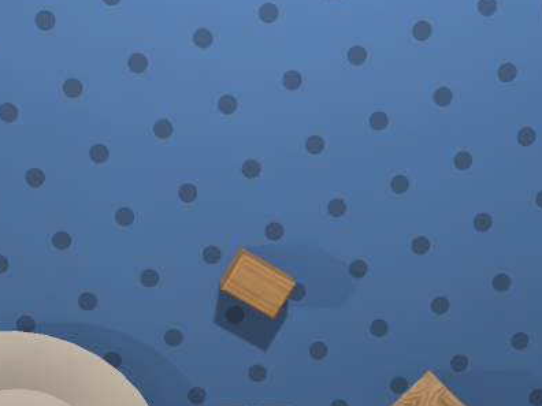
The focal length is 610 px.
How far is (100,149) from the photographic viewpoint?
0.353 metres

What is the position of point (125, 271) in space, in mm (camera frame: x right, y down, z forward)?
(-89, 42, 363)

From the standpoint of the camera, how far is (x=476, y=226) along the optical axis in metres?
0.385

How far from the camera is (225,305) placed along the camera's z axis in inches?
14.69

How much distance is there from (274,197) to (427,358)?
14.3cm

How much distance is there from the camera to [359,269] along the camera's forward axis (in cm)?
38.0

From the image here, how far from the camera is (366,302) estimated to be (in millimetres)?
383

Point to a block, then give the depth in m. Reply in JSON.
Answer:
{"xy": [256, 283], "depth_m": 0.349}

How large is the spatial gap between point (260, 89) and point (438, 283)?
163 mm

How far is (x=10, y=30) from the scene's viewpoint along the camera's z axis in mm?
339

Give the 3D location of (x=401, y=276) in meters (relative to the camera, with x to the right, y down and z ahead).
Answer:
(0.081, 0.046, 0.384)

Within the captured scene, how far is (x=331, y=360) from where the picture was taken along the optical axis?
385 millimetres

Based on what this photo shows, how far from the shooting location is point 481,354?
39.6cm
